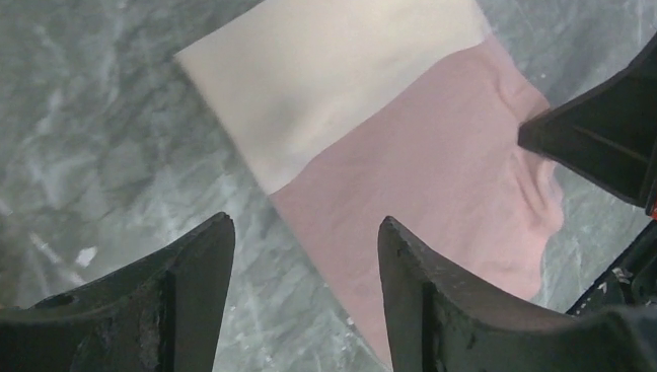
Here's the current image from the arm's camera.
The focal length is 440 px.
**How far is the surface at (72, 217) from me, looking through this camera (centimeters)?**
17.9 cm

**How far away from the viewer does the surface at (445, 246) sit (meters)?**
0.270 m

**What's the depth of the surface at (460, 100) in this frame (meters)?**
0.251 m

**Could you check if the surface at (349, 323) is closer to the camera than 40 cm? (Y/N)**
Y

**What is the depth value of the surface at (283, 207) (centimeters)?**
21.9 cm

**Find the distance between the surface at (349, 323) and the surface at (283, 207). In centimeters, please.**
8.3 cm

